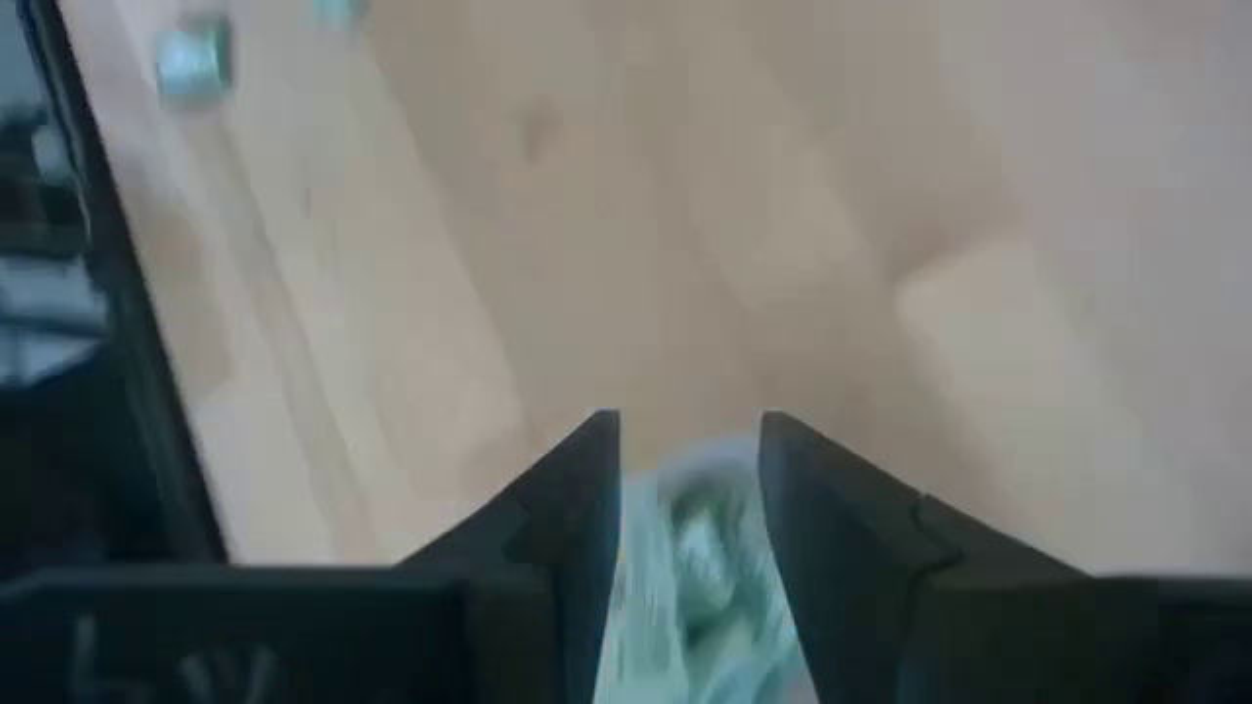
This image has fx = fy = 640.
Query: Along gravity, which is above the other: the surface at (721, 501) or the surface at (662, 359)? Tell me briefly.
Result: The surface at (721, 501) is higher.
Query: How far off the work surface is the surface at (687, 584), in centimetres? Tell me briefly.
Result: It's 5.4 centimeters up.
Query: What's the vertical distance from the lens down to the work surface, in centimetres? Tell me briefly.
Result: It's 21.9 centimeters up.
